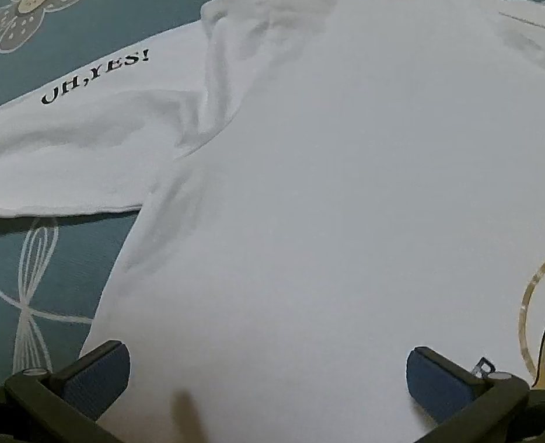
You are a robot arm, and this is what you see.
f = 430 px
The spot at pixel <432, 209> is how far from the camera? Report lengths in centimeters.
approximately 19.7 centimeters

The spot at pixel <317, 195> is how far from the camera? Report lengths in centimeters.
approximately 21.3 centimeters

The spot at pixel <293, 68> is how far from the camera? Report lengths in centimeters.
approximately 25.1 centimeters

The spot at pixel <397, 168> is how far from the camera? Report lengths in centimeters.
approximately 20.9 centimeters

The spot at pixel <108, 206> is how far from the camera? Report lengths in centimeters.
approximately 23.6 centimeters

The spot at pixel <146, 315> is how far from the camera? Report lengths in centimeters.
approximately 20.4 centimeters

